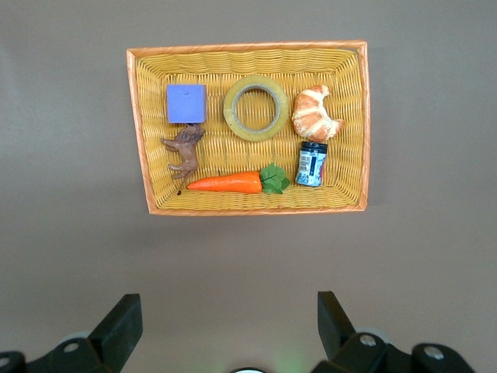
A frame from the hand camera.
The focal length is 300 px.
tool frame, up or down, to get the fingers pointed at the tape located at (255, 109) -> up
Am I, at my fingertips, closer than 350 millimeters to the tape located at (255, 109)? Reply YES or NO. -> NO
